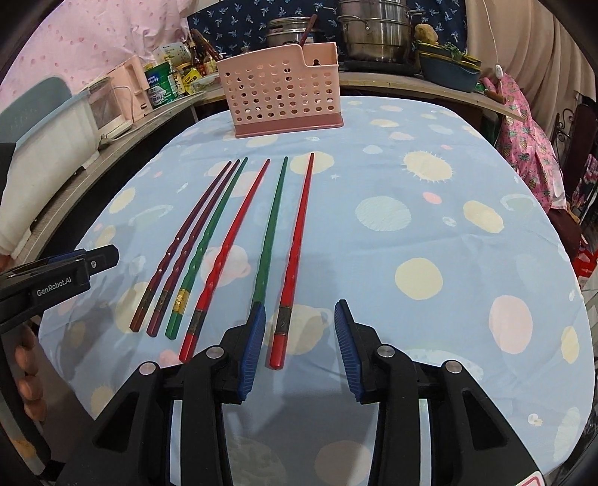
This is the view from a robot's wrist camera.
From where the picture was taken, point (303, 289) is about 15.6 centimeters away.
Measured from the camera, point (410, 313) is 13.2 centimeters away.
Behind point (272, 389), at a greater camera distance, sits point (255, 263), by 6.2 centimeters.
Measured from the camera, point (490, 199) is 18.4 centimeters away.
